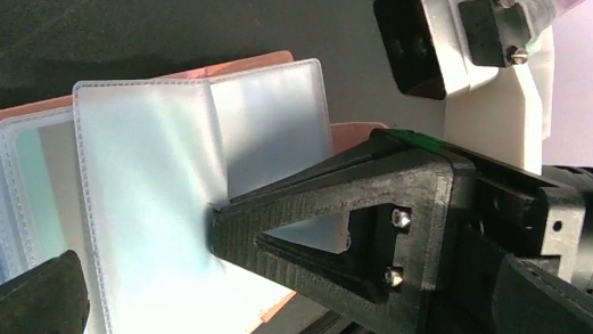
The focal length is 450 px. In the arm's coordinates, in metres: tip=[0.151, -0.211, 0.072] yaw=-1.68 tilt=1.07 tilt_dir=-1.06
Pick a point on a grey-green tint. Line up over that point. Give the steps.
Grey-green tint: at (41, 184)
Spot straight below the gripper: (133, 254)
Gap right in the picture ≈ -0.026 m
Gap up in the picture ≈ 0.020 m
Picture right, in the arm's axes = (cos(yaw), sin(yaw)) = (cos(-1.68), sin(-1.68)) = (-0.109, -0.994)
Picture up, in the arm's axes = (-sin(yaw), cos(yaw)) = (0.994, -0.109)
Move = gap right × picture right + gap up × picture up = -0.026 × (-0.109, -0.994) + 0.020 × (0.994, -0.109) = (0.023, 0.024) m
New position = tip + move = (0.151, -0.211) + (0.023, 0.024) = (0.174, -0.187) m
Length of the move = √(0.023² + 0.024²) = 0.033 m
Lined up already (within 0.02 m)? 0.033 ≥ 0.02, so no
